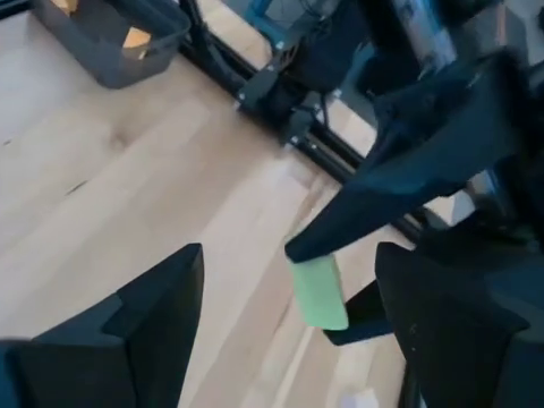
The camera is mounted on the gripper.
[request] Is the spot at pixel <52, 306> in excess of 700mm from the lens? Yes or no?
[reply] no
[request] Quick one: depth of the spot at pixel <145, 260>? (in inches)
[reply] 16.1in
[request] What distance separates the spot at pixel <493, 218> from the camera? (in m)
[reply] 0.145m
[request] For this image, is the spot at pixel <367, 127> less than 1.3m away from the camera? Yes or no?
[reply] yes
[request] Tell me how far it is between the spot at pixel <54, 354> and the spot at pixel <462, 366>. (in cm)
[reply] 7.0cm
